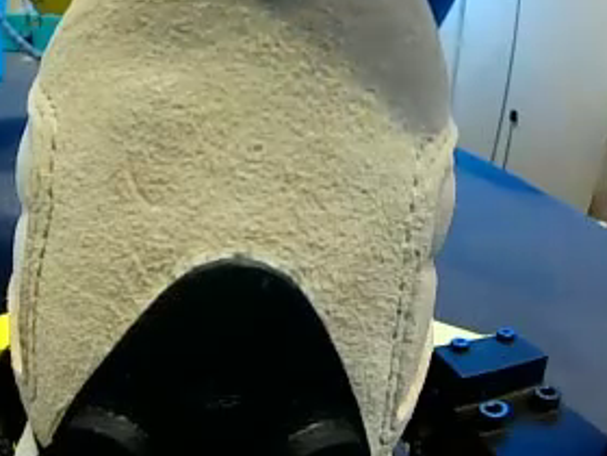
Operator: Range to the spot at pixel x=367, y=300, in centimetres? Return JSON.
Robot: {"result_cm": 7.2}
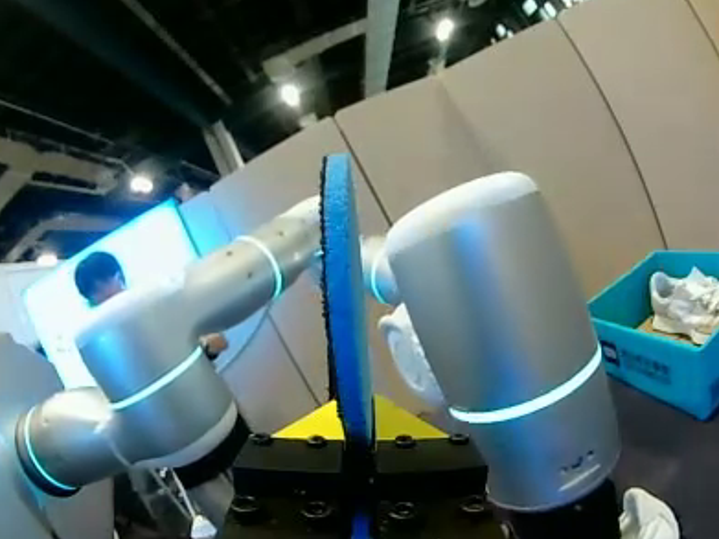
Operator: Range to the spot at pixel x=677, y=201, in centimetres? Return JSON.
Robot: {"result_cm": 159.6}
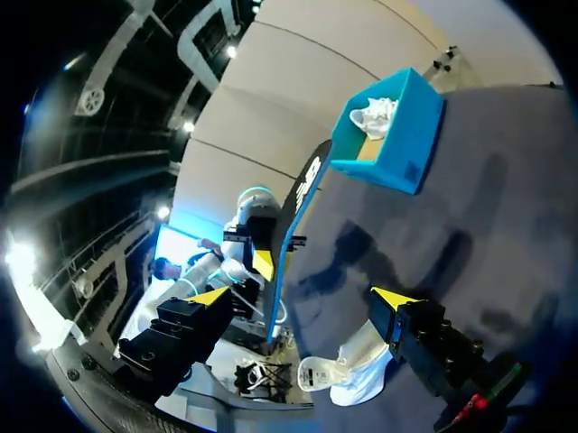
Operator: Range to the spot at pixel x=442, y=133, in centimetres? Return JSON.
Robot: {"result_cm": 33.6}
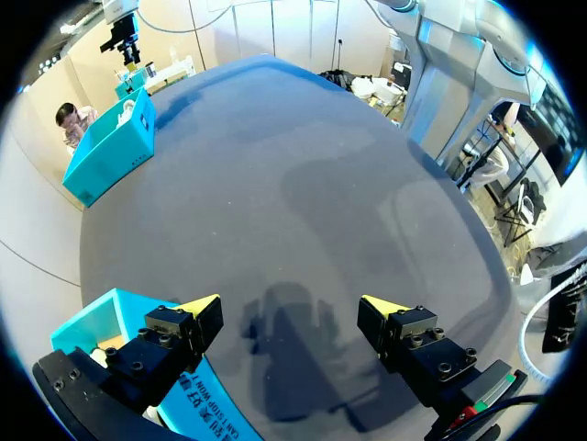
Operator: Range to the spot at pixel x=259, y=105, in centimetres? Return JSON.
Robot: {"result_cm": 48.6}
